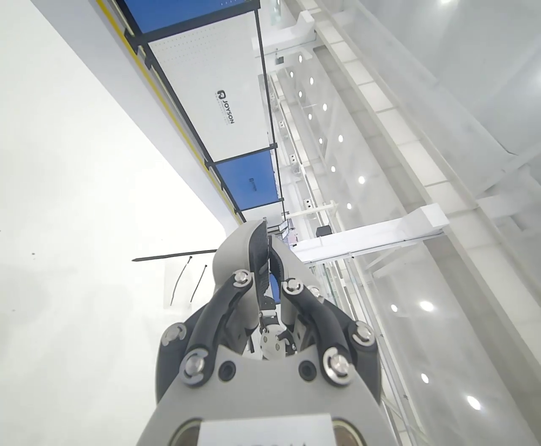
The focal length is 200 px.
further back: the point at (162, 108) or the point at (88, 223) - The point at (162, 108)
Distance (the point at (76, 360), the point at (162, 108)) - 2.10 m
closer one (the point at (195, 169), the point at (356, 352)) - The point at (356, 352)
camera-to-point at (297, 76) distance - 6.07 m
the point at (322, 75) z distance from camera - 5.18 m
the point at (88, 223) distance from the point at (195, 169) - 2.09 m
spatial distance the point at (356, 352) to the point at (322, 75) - 6.95 m
